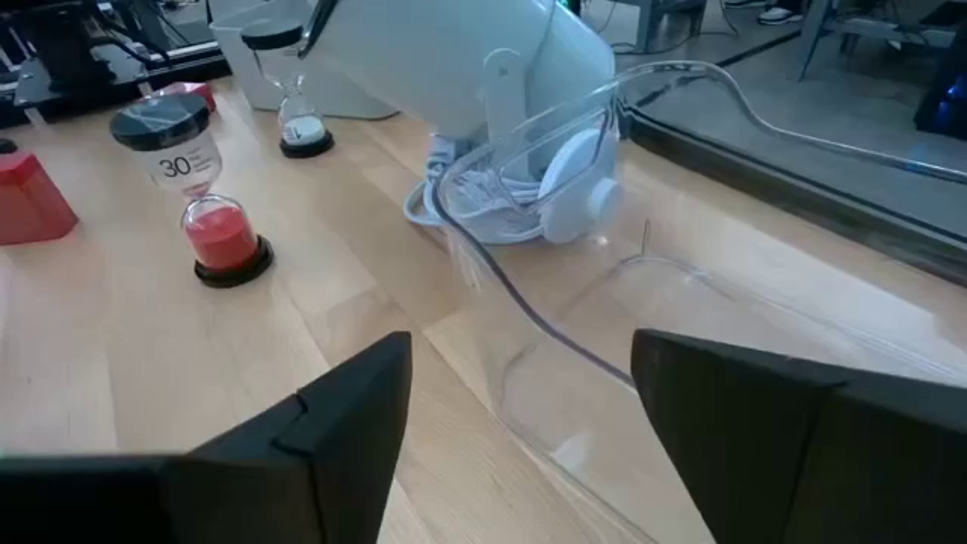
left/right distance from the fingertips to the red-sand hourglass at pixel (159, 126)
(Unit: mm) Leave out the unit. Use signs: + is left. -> 167
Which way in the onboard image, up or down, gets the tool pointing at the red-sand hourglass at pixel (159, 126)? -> up
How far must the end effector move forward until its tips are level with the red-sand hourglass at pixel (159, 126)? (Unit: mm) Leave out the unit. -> 150
